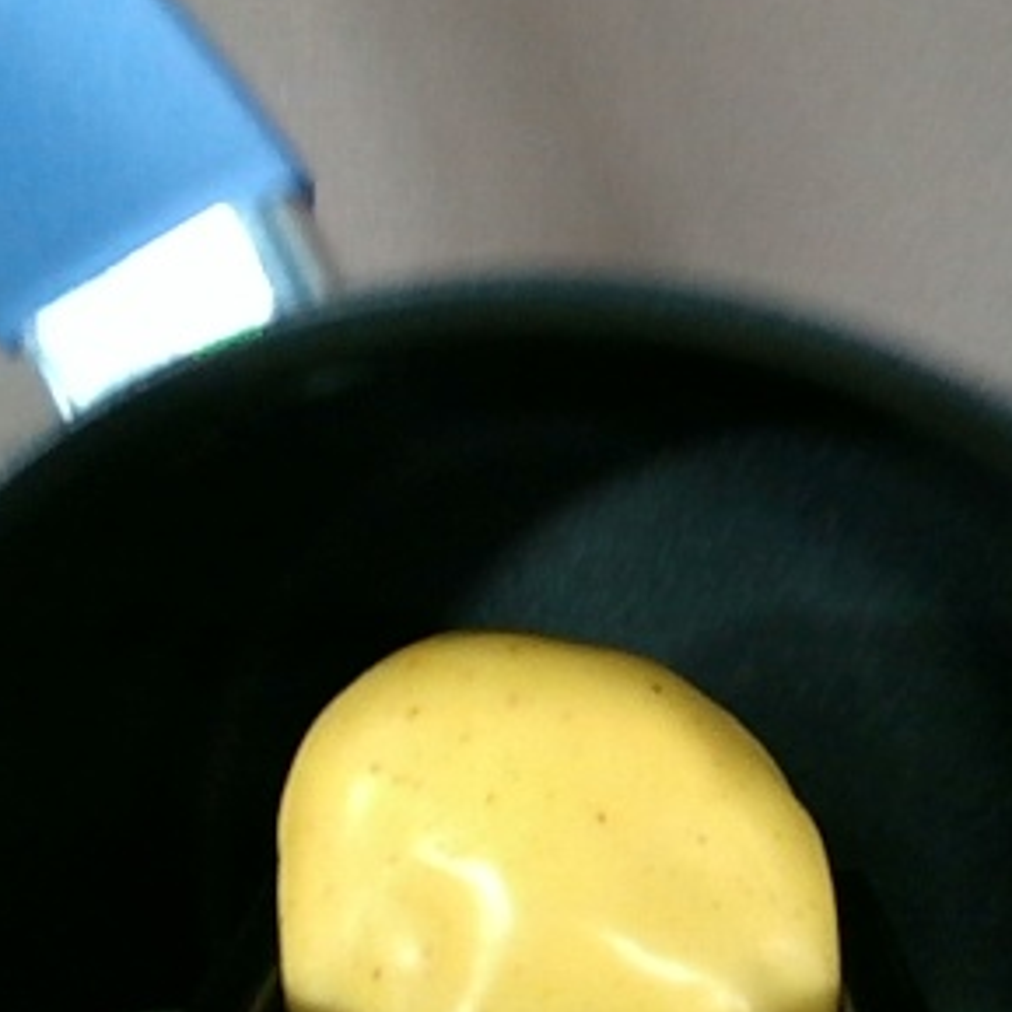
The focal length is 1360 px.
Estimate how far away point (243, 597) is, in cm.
17.0
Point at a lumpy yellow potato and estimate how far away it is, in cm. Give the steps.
Position in the image: (565, 950)
Edges: (281, 954), (838, 954)
Size in pixels = 838 − 281 = 557 px
Real size ≈ 5.0 cm
Distance from the camera = focal length × real size / size in pixels = 1360 × 5.0 / 557 = 12.2 cm
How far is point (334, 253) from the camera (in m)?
0.22
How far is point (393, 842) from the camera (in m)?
0.12
